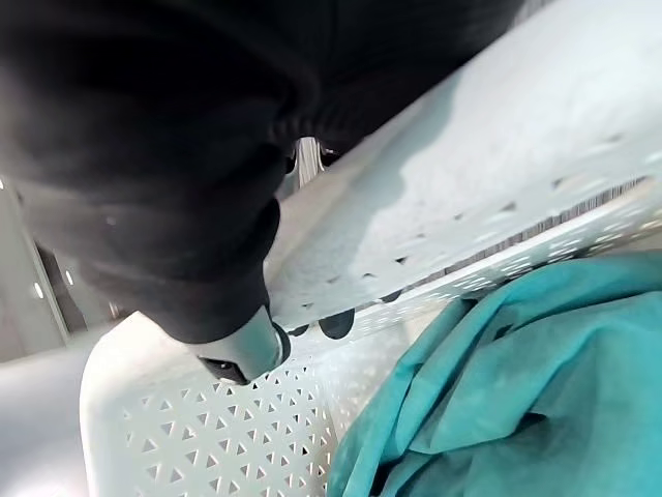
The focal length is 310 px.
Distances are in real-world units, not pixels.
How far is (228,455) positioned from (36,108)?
195 mm

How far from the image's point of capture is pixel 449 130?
0.193ft

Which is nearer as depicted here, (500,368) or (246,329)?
(246,329)

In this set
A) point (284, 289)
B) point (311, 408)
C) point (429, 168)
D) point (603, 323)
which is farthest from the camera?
point (311, 408)

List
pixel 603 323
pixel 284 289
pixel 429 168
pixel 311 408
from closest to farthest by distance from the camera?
pixel 429 168 < pixel 284 289 < pixel 603 323 < pixel 311 408

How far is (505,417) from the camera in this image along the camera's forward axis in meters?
0.141

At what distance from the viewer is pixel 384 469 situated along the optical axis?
7.00 inches

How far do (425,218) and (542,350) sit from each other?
0.107 meters

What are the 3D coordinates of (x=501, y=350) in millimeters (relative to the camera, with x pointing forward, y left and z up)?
(149, -85, -43)

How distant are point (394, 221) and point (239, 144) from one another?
43mm

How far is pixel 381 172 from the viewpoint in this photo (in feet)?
0.216

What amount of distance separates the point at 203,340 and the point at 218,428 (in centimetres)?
13.3

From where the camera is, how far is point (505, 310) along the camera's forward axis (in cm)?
16.4

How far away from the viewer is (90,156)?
39 mm

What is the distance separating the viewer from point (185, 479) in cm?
15.9

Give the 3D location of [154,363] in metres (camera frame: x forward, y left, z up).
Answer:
(0.123, 0.065, -0.041)

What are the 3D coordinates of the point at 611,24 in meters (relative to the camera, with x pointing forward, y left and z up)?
(0.044, -0.042, 0.034)

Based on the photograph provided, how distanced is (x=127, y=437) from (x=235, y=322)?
0.386ft

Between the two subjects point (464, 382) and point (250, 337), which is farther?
point (464, 382)

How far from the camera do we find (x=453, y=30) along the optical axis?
0.048m

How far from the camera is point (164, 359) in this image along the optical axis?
12.1 cm

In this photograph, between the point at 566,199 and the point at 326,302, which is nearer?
the point at 566,199

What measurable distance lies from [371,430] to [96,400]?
5.48 inches
